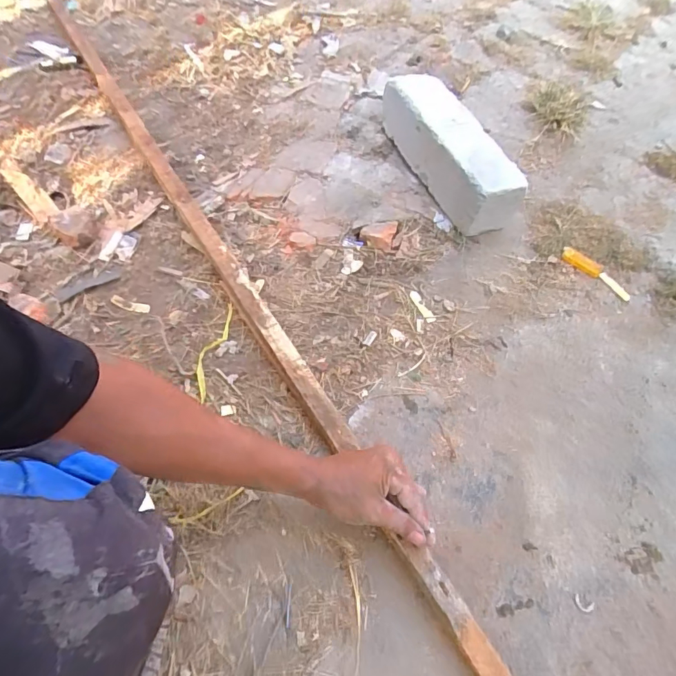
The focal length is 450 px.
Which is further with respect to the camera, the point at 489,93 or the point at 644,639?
the point at 489,93

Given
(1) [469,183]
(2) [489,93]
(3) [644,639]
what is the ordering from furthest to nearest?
(2) [489,93]
(1) [469,183]
(3) [644,639]

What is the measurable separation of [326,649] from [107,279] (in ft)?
1.934

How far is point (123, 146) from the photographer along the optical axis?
2.823 feet

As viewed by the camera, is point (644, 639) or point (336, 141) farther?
point (336, 141)

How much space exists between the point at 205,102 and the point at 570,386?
869 millimetres

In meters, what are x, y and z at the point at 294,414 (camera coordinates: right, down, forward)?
(-0.056, 0.099, 0.587)

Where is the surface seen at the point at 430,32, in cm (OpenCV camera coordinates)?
(22.6, -74.2, 109.8)

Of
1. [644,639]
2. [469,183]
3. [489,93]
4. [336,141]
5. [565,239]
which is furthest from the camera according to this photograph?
[489,93]

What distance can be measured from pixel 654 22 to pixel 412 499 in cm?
149.3

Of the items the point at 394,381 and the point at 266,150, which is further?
the point at 266,150

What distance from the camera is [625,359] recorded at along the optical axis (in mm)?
672

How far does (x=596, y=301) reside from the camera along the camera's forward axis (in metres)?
0.727

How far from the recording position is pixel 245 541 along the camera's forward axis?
1.673 feet

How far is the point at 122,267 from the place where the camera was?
2.352 feet

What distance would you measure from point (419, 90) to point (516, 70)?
0.421m

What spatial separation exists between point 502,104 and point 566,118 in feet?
0.446

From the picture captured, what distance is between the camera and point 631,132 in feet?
3.137

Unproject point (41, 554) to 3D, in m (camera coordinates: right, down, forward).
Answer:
(-0.119, 0.087, 0.182)

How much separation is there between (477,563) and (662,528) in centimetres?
24.3

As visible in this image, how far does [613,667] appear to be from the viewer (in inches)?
18.73

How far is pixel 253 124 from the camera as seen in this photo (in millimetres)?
891

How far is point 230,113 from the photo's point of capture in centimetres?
91.0
